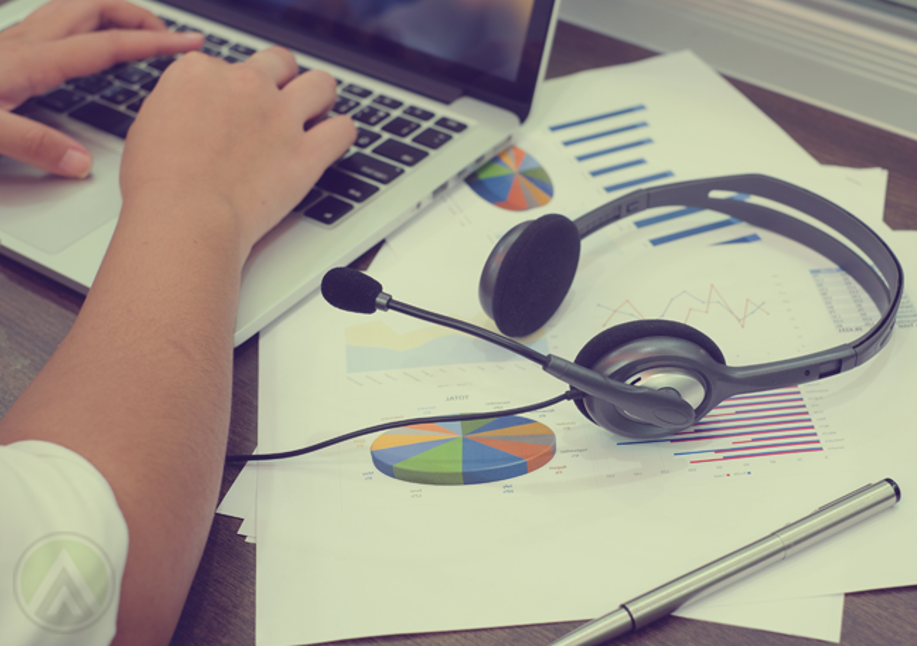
Of the pair the headset microphone near (565,370) and the headset headband near (790,231), the one farther out is the headset headband.
A ruler laid along the headset microphone near (565,370) would read about 14.9 cm.
The depth at the headset near (647,350) is 37.5 cm.
